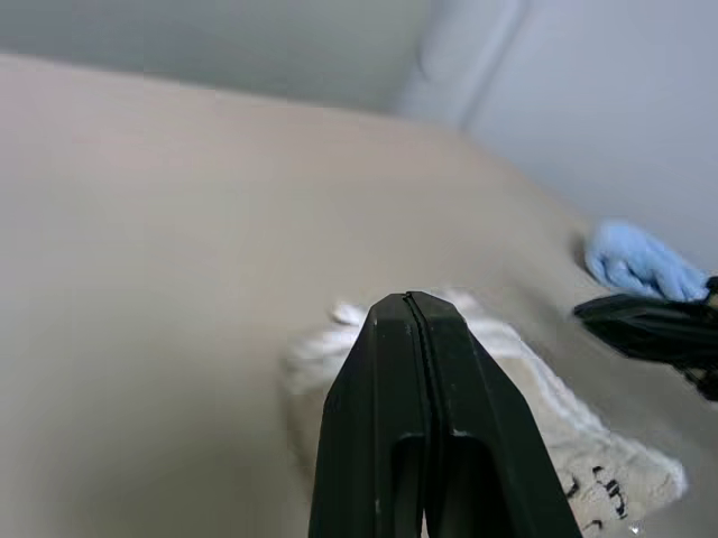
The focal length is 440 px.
Question: Please identify which of pixel (572,18) and pixel (583,241) is nearest the camera.
Answer: pixel (583,241)

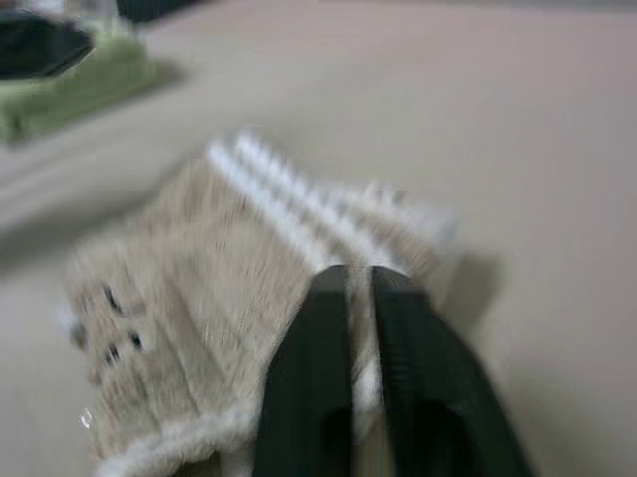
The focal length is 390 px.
Question: Please identify which of pixel (334,226) and pixel (253,152) is nearest the camera.
Answer: pixel (334,226)

